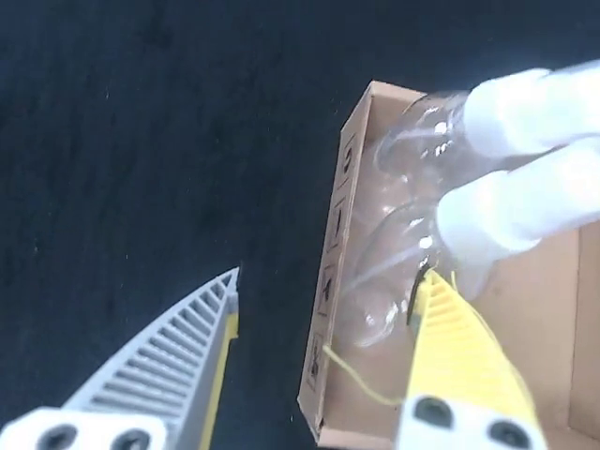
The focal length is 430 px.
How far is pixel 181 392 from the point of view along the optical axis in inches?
3.35

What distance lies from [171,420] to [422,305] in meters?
0.069

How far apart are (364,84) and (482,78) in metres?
0.075

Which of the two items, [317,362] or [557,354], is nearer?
[317,362]

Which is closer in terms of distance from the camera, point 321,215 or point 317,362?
point 317,362

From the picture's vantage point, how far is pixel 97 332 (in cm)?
20.0

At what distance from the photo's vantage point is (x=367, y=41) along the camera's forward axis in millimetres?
250

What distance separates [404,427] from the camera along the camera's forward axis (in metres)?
0.073

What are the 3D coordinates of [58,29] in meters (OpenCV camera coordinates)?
(-0.121, -0.100, 0.225)

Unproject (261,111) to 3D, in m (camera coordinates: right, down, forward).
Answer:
(-0.015, -0.058, 0.231)

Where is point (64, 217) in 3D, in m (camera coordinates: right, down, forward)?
(-0.108, -0.001, 0.206)

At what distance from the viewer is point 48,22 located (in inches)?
8.90

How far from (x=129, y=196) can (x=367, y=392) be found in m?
0.152

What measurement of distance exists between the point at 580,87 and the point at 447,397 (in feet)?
0.264

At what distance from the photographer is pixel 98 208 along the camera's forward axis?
0.685ft

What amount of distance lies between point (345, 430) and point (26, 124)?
0.205m

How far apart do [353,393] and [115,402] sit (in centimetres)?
15.1

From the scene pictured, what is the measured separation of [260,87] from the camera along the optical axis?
0.234 metres

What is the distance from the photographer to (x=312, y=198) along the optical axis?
8.93 inches

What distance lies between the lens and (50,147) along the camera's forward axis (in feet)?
0.691
